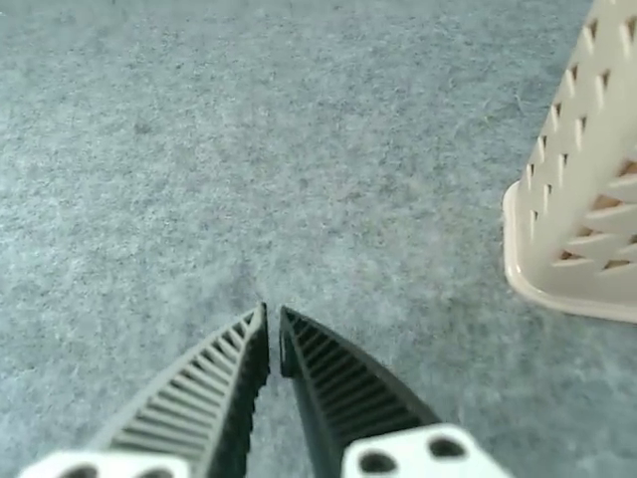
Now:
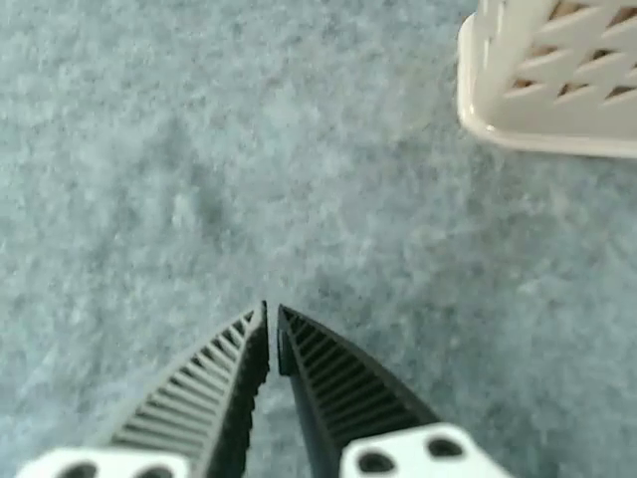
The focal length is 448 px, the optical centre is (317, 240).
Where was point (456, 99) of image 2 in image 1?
[503, 258]
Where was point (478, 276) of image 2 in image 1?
[532, 441]
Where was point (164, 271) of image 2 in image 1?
hidden
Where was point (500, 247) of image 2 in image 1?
[553, 412]
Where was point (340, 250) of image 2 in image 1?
hidden
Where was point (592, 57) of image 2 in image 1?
[631, 241]
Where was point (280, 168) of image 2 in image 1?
[335, 311]
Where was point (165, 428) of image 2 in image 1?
on the gripper
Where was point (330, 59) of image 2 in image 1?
[386, 214]
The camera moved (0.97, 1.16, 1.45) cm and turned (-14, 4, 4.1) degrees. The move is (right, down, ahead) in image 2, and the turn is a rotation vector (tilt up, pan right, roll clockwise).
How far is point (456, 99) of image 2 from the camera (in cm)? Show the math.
Match in image 1: (503, 258)
Lens distortion: small
With the camera's turn undone = (503, 258) rotated by (14, -4, -4.1) degrees = (468, 136)
Parallax in y = 136 - 99 = 37 px
Pixels from centre = 136 - 240 = -104 px
Depth = (focal length · move down - pixels from centre · move ahead) / parallax = (448 · 1.16 - (-104) · 1.45) / 37 = (519.68 - (-150.8)) / 37 = 670.48 / 37 = 18.1 cm
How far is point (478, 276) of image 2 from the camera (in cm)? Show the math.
Match in image 1: (532, 441)
Lens distortion: small
With the camera's turn undone = (532, 441) rotated by (14, -4, -4.1) degrees = (490, 304)
Parallax in y = 304 - 276 = 28 px
Pixels from centre = 304 - 240 = 64 px
Depth = (focal length · move down - pixels from centre · move ahead) / parallax = (448 · 1.16 - 64 · 1.45) / 28 = (519.68 - 92.8) / 28 = 426.88 / 28 = 15.2 cm
